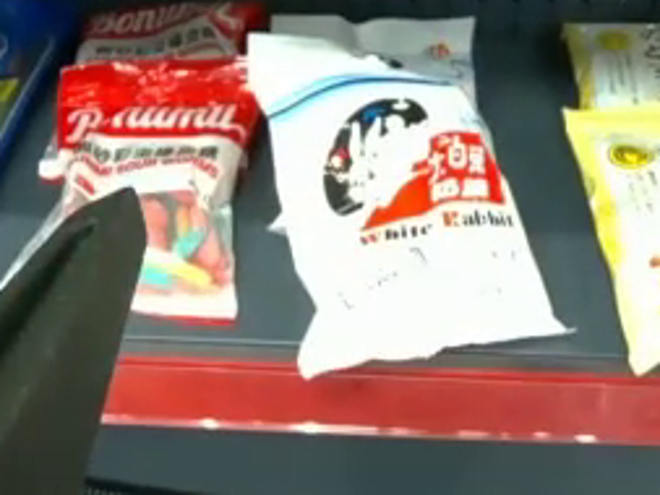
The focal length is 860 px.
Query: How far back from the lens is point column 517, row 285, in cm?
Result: Approximately 42.4 centimeters.
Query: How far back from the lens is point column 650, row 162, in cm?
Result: Approximately 47.4 centimeters.
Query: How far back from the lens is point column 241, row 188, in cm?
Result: Approximately 51.4 centimeters.
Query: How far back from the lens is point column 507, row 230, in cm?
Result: Approximately 43.6 centimeters.
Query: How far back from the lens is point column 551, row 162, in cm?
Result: Approximately 51.1 centimeters.
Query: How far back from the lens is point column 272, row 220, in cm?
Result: Approximately 49.5 centimeters.
